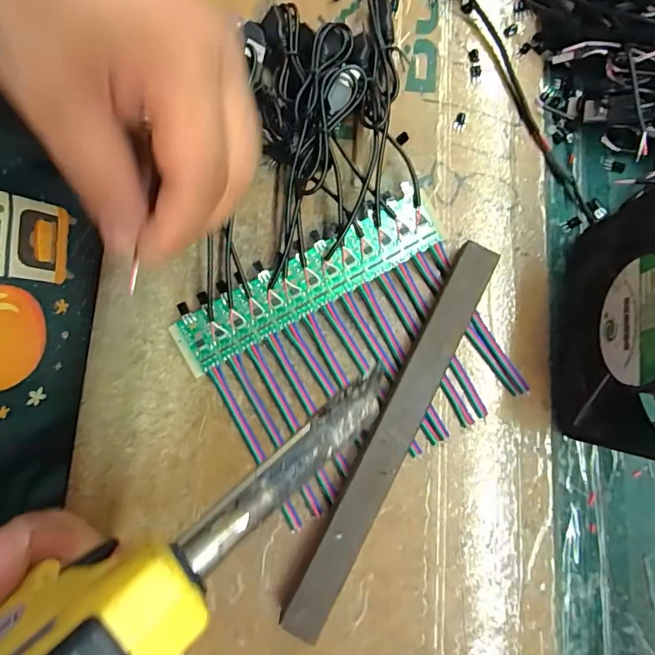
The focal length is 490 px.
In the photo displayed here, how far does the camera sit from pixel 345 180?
28.8 centimetres

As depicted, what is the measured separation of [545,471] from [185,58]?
10.31 inches

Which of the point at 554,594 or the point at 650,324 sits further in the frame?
the point at 554,594

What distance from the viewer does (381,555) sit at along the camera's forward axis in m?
0.268

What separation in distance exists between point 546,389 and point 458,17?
23.8 cm

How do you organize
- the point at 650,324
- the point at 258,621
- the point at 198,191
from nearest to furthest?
the point at 198,191, the point at 650,324, the point at 258,621

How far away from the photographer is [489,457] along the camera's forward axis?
0.274 metres

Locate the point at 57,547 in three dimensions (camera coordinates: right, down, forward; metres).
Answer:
(-0.110, 0.089, 0.203)

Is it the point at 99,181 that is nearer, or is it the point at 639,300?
the point at 99,181

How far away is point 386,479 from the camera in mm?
255

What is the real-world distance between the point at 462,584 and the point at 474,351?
0.120 m

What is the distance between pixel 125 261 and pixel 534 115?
0.264 metres

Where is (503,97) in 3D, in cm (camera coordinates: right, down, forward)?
(11.0, -14.4, 29.5)

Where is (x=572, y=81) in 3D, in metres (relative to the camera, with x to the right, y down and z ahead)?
(0.156, -0.158, 0.302)

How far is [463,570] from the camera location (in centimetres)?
26.8

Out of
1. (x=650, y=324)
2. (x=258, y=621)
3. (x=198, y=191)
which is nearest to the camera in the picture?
(x=198, y=191)

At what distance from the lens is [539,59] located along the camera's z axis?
0.297m

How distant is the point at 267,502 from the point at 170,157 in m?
0.118

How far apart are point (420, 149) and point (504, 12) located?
11.2 centimetres

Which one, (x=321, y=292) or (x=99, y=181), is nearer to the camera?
(x=99, y=181)

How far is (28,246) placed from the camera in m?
0.241

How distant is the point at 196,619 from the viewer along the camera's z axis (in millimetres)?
149

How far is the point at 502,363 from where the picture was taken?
27.5 cm
